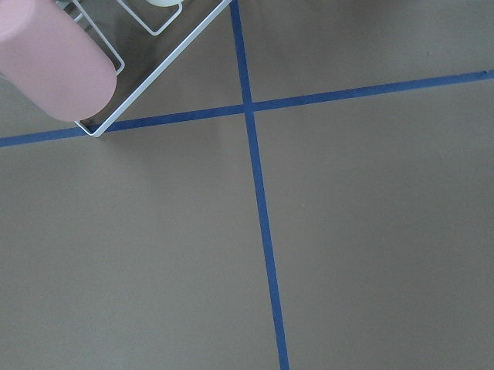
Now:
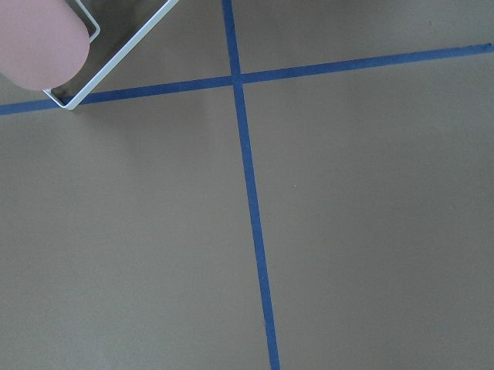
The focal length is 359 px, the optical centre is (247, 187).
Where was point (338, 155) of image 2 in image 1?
[344, 176]
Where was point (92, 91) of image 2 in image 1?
[116, 119]
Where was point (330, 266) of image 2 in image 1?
[338, 282]
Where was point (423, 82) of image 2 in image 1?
[423, 108]
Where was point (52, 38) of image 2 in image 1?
[85, 76]
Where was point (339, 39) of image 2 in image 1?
[342, 70]
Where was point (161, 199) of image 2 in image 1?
[178, 218]
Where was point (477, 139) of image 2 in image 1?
[476, 160]
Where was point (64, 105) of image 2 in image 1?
[91, 132]
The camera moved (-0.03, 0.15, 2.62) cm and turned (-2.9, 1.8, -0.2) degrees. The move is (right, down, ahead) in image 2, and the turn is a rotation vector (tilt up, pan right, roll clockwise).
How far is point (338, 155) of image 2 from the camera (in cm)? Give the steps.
In image 1: (344, 176)
Lens distortion: small
Corrected for the turn = (344, 176) rotated by (2.9, -1.8, 0.2) degrees = (332, 158)
Parallax in x = 332 - 338 = -6 px, too small to triangulate
Estimated depth: about 37.2 cm
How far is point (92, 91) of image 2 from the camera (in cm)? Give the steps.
In image 1: (116, 119)
Lens distortion: small
Corrected for the turn = (116, 119) rotated by (2.9, -1.8, 0.2) degrees = (102, 99)
Parallax in x = 102 - 92 = 10 px
Pixels from centre = 102 - 247 = -145 px
Depth = (focal length * move right - pixels from centre * move ahead) / parallax = (359 * (-0.03) - (-145) * 2.62) / 10 = (-10.77 - (-379.9)) / 10 = 369.13 / 10 = 36.9 cm
